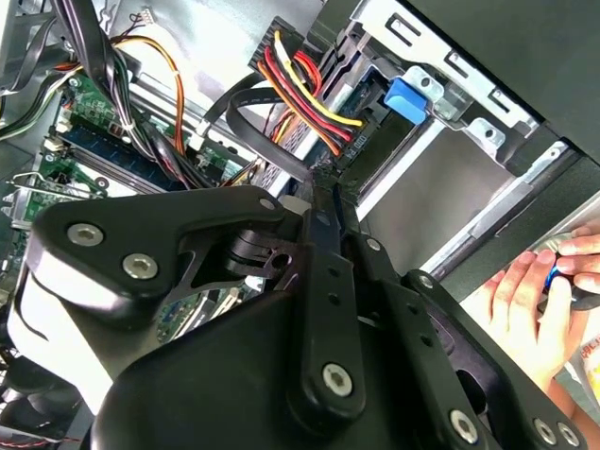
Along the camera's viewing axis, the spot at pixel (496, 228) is sixteen centimetres out.
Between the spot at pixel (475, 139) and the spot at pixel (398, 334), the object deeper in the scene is the spot at pixel (475, 139).
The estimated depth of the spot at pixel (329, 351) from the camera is seven centimetres.
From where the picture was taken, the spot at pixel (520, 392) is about nine centimetres away.
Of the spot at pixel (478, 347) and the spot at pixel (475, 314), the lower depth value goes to the spot at pixel (478, 347).
